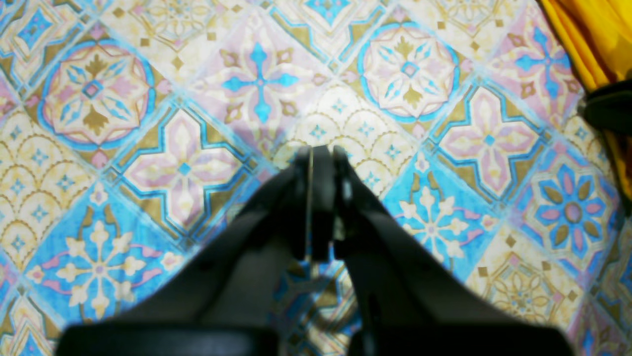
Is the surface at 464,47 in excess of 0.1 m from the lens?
Yes
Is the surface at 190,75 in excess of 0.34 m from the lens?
No
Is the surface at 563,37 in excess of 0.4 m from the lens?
No
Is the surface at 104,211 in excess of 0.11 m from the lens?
Yes
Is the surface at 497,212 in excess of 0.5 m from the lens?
No
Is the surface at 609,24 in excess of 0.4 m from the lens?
No
